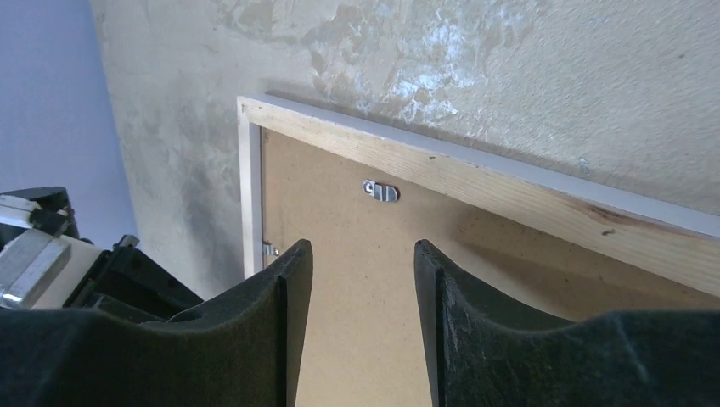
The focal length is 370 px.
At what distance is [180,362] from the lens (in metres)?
0.049

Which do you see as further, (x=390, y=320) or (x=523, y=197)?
(x=390, y=320)

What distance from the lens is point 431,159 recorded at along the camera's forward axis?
0.142m

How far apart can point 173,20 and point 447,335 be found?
13.86 inches

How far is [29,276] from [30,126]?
405 mm

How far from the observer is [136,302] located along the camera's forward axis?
0.287m

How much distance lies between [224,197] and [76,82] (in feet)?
1.269

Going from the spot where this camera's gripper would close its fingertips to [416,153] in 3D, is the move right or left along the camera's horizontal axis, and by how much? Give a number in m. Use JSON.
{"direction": "right", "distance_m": 0.021}

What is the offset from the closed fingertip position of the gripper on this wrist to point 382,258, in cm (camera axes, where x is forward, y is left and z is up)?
(4.4, -1.0, -1.0)

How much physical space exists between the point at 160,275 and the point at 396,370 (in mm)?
204

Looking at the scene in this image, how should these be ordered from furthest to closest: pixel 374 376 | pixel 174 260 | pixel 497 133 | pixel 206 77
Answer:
pixel 174 260 → pixel 206 77 → pixel 374 376 → pixel 497 133

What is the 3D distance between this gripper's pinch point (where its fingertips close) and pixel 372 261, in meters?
0.051

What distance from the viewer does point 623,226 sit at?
0.104 meters

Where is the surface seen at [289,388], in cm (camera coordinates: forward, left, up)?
(10.5, 2.2, -5.1)

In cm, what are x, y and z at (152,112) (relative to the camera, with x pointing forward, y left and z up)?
(40.6, 23.9, 10.9)

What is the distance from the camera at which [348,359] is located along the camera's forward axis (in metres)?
0.239

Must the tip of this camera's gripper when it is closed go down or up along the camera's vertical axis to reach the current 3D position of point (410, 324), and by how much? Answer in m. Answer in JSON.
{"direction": "down", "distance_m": 0.045}

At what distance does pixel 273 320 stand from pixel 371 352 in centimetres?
14.9

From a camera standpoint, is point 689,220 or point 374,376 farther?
point 374,376

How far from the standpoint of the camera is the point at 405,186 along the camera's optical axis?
17.0 centimetres

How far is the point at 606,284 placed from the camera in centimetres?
12.2

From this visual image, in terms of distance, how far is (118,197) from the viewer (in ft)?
1.909

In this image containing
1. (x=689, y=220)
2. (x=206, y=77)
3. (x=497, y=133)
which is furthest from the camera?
(x=206, y=77)

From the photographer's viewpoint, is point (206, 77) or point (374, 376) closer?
point (374, 376)

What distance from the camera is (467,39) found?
0.460ft

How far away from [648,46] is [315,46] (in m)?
0.151

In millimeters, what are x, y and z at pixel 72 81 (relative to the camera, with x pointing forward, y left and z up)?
(516, 417, 182)
